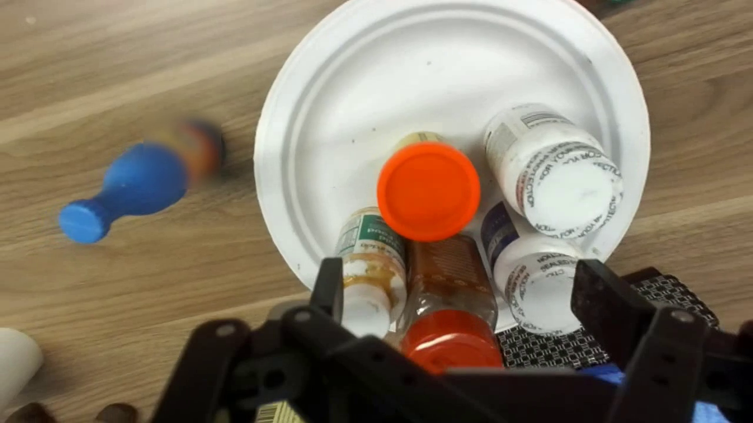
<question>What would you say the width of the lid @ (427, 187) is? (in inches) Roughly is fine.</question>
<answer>I'd put it at 2 inches.</answer>
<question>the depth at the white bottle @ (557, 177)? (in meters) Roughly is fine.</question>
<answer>About 0.17 meters from the camera.</answer>
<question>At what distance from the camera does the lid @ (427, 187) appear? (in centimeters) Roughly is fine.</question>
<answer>Approximately 21 centimeters.</answer>
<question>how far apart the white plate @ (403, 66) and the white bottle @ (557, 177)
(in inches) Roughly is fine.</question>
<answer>Just about 4 inches.</answer>
